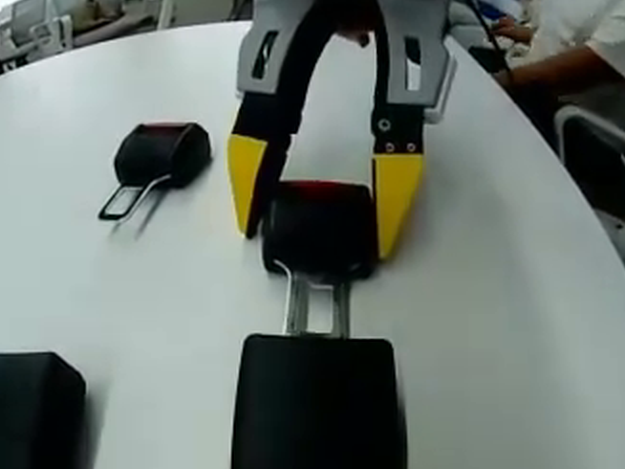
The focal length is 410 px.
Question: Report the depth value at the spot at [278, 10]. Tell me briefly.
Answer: It's about 186 mm away.

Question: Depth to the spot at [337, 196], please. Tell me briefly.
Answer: 186 mm, roughly.

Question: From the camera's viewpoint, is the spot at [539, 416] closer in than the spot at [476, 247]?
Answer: yes

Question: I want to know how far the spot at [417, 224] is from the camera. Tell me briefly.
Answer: Its depth is about 209 mm.

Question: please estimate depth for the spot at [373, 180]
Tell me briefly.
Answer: Depth: 182 mm.

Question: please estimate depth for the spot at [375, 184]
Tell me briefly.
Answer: Maybe 178 mm.

